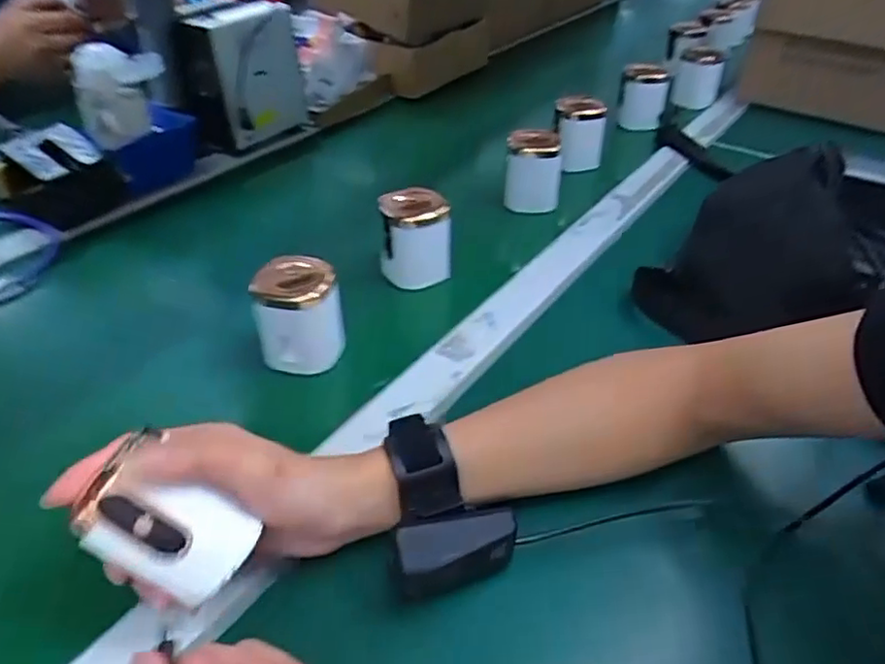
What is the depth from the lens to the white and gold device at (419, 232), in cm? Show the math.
Opposite edges: (412, 186), (412, 291)
Actual span across the line of sight: about 9.3 cm
Span in pixels = 291 - 186 = 105 px
Focal length: about 640 px
Distance from the camera = focal length * actual span / span in pixels = 640 * 9.3 / 105 = 56.7 cm
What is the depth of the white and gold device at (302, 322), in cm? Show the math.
Opposite edges: (296, 255), (296, 374)
Actual span across the line of sight: about 9.0 cm
Span in pixels = 374 - 255 = 119 px
Distance from the camera = focal length * actual span / span in pixels = 640 * 9.0 / 119 = 48.4 cm
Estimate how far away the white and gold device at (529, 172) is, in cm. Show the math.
Opposite edges: (535, 129), (530, 214)
Actual span across the line of sight: about 9.0 cm
Span in pixels = sqrt((535 - 530)^2 + (214 - 129)^2) = 85 px
Distance from the camera = focal length * actual span / span in pixels = 640 * 9.0 / 85 = 67.8 cm
